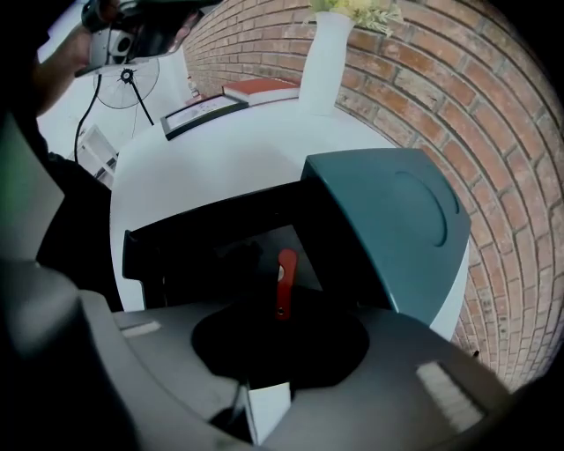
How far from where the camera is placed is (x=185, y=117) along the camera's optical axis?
0.756 ft

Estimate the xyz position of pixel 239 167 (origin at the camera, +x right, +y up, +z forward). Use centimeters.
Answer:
(-6.5, 7.9, 17.7)

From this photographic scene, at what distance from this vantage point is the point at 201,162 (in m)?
0.178

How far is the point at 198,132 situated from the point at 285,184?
0.256m

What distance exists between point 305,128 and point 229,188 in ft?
0.670

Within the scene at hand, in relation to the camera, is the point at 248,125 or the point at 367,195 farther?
the point at 248,125

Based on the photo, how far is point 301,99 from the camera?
26.3 cm

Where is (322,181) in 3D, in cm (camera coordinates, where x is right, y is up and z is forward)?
(2.6, 2.9, 8.9)

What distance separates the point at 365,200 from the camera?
0.274 ft

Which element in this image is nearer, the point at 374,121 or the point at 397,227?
the point at 397,227

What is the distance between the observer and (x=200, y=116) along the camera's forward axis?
0.220 m

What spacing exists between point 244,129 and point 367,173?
9.32 inches

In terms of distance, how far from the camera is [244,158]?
18.6cm

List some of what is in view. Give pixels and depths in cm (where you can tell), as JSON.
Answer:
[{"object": "box", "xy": [194, 237], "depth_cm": 11.6}, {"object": "red utility knife", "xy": [285, 280]}]

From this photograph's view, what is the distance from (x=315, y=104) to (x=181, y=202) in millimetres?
350

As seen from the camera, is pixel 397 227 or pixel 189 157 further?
pixel 189 157

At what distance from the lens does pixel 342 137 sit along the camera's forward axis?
0.240m

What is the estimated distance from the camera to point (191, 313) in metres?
0.098
